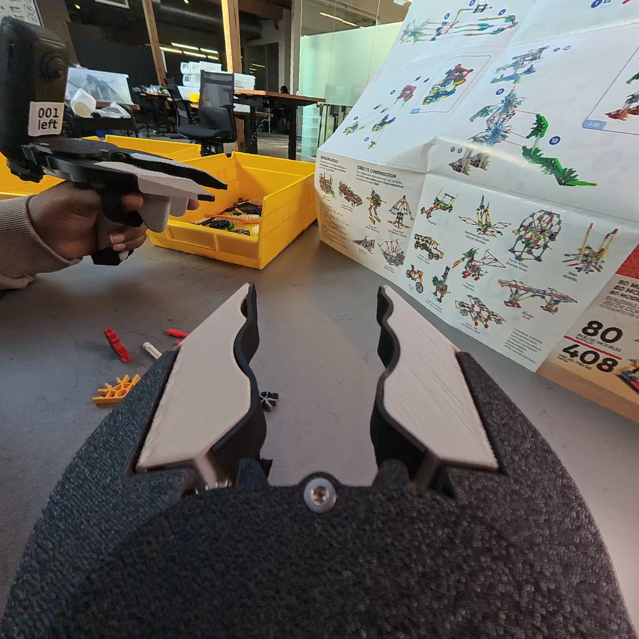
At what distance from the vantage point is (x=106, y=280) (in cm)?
34.4

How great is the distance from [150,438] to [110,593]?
0.03 m

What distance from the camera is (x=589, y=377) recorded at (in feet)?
0.81

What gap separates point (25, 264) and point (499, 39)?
54.2cm

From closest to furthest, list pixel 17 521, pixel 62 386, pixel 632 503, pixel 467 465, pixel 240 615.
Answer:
pixel 240 615, pixel 467 465, pixel 17 521, pixel 632 503, pixel 62 386

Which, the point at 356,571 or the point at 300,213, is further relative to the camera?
the point at 300,213

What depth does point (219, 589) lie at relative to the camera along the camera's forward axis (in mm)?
42

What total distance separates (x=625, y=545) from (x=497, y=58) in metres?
0.41

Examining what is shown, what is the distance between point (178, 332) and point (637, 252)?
0.38m

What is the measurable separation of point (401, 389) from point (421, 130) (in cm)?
33.3

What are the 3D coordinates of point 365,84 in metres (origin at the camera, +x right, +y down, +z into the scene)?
(0.683, -3.518, 4.145)

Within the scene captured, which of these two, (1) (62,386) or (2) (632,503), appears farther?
(1) (62,386)

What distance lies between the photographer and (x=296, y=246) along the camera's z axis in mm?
479

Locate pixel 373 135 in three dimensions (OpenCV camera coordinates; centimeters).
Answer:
(6.9, -23.8, 35.9)

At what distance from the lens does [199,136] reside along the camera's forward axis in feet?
10.20

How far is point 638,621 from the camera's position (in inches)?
5.59

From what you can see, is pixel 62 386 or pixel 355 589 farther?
pixel 62 386

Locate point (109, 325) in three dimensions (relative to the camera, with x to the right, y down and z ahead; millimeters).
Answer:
(-212, 6, 282)

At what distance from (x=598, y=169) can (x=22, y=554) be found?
1.401 ft

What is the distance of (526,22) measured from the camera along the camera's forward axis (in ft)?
0.88

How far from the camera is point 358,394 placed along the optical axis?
0.784 feet

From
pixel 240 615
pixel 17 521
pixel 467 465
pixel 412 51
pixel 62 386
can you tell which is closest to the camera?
pixel 240 615

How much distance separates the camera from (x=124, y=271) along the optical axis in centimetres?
36.6
